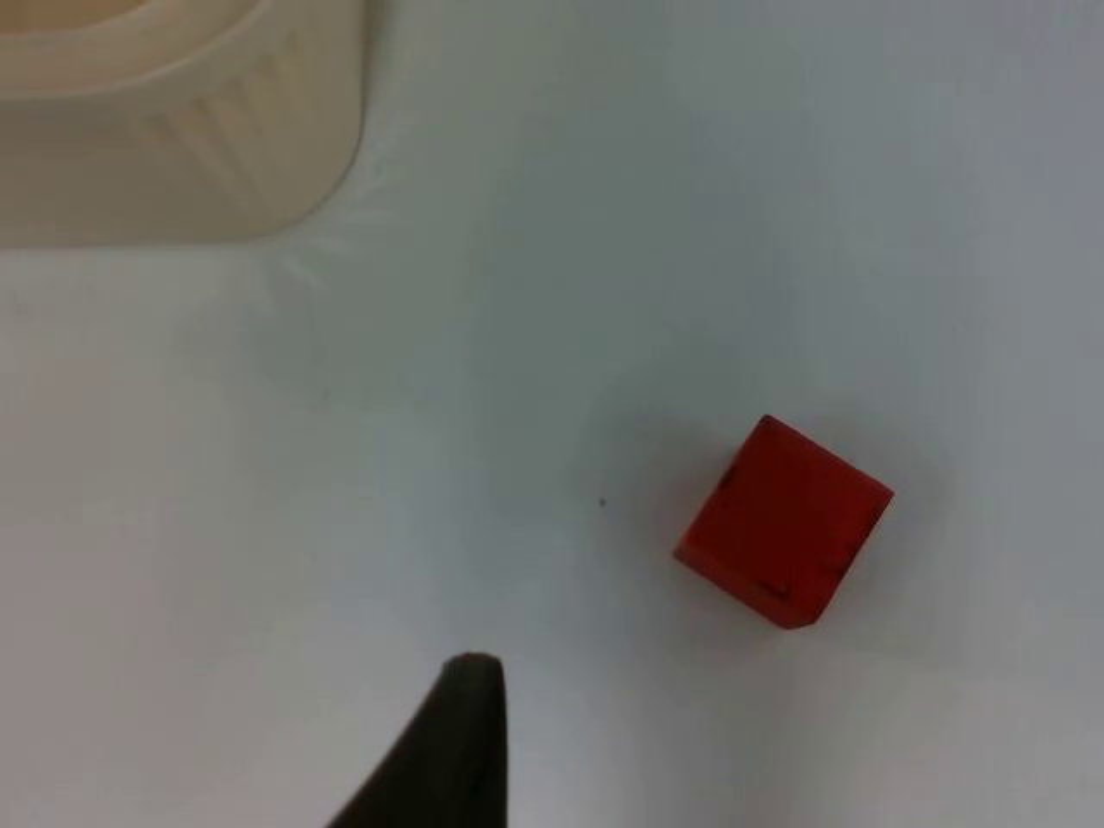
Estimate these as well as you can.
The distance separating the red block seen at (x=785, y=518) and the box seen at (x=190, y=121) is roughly 22 centimetres.
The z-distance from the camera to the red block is 34 centimetres.
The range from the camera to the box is 32 centimetres.
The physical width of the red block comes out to 5 centimetres.
